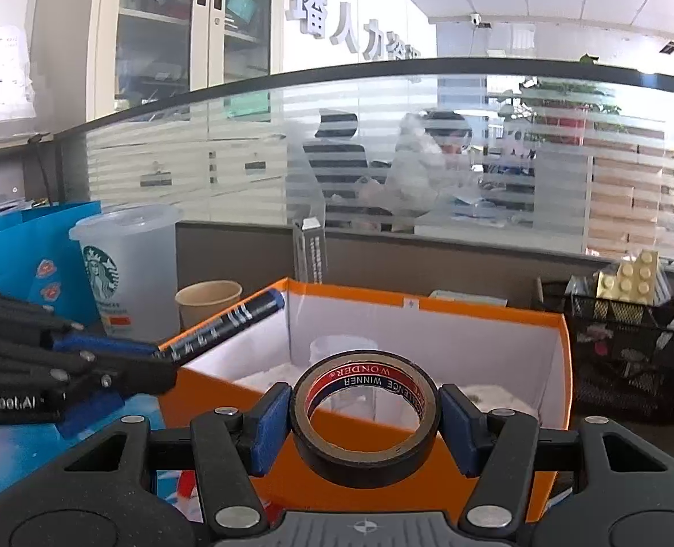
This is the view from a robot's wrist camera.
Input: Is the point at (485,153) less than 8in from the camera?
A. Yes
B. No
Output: B
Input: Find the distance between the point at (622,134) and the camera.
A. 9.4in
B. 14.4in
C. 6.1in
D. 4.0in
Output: B
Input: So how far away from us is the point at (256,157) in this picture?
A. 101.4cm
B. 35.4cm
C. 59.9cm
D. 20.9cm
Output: C
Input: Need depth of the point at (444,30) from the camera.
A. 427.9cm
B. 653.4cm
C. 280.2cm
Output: A
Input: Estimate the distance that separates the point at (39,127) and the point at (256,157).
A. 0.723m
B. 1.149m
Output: A
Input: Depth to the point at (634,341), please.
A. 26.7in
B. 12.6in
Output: B
